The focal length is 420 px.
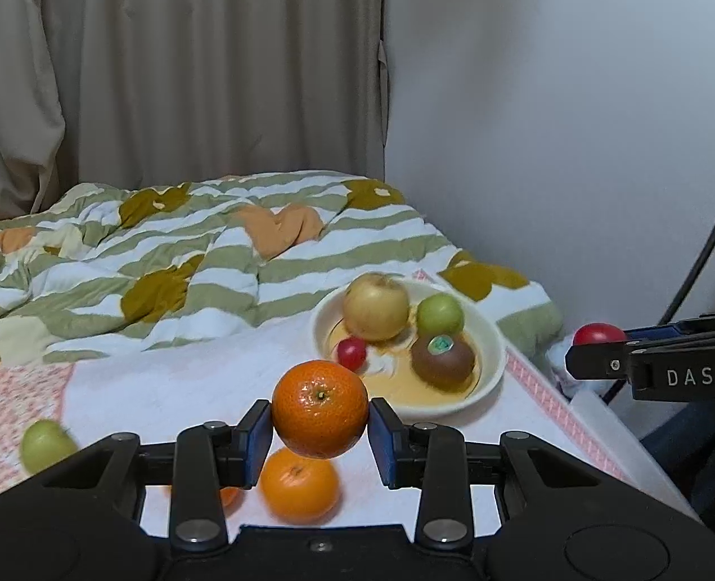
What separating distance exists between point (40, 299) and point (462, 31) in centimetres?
124.0

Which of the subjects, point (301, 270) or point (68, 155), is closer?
point (301, 270)

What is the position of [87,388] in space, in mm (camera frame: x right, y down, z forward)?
(-271, 96, 352)

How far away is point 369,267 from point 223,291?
12.94 inches

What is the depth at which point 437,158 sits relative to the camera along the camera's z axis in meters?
1.238

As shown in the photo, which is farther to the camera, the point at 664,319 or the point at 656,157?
the point at 656,157

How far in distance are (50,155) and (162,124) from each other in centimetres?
40.0

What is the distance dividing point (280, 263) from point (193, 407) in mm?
592

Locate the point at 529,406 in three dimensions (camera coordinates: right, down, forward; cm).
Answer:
(17.5, 11.3, 38.7)

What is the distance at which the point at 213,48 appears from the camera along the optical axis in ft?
3.726

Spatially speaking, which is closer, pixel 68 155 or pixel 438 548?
pixel 438 548

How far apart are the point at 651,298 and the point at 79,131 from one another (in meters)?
1.611

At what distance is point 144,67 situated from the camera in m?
1.087

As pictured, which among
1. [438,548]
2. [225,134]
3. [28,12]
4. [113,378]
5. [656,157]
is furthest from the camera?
[225,134]

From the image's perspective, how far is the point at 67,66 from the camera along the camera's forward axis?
927 mm

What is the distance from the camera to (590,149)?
0.759m

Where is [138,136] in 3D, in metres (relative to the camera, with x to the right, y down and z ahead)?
(-0.727, -0.535, 1.218)

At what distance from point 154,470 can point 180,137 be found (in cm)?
143.3

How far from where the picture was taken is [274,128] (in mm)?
1415

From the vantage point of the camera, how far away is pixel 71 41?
2.937 feet

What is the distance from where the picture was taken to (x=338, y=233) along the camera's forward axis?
3.349 feet

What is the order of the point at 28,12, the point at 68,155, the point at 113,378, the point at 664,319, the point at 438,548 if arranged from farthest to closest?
the point at 68,155, the point at 28,12, the point at 664,319, the point at 113,378, the point at 438,548

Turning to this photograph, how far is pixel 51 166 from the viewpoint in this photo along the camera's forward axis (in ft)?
3.277
